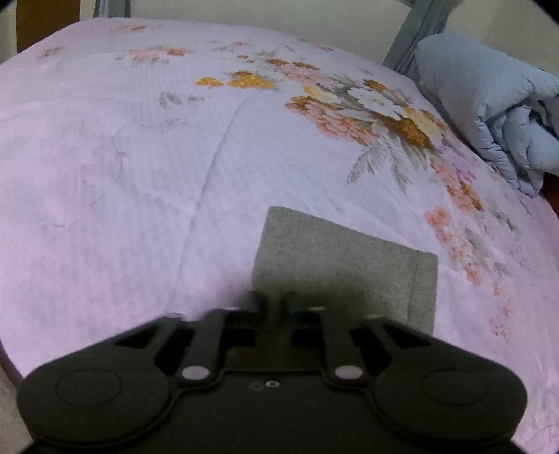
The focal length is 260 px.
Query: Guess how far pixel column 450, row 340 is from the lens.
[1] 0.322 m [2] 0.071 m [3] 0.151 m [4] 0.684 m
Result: [3]
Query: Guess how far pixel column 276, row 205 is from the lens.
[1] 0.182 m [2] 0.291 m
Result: [1]
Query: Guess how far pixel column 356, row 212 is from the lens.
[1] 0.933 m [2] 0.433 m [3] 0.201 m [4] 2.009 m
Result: [3]
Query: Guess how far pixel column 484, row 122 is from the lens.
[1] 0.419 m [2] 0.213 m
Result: [1]
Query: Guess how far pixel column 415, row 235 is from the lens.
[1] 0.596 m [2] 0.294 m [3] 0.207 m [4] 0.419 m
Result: [3]
